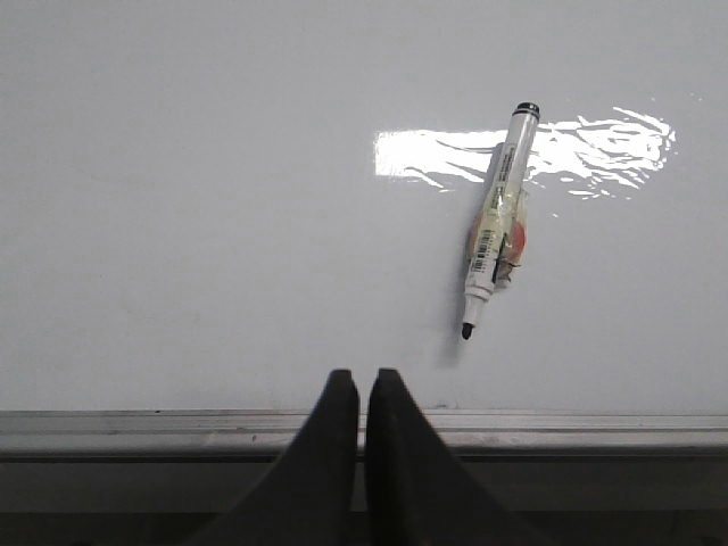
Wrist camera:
**What distance separates the spot at x=628, y=145 from the spot at x=573, y=336 (centimetres)?**
12.4 cm

**What distance separates the spot at x=461, y=520 from the spot at x=1, y=52 (centimetres)?**
38.7 cm

**What distance separates the spot at x=108, y=264 from the spot at x=684, y=139 (centimetres)?**
33.8 cm

**Estimate the camera's range to the spot at x=1, y=52. Give it in centimetres.**
33.9 cm

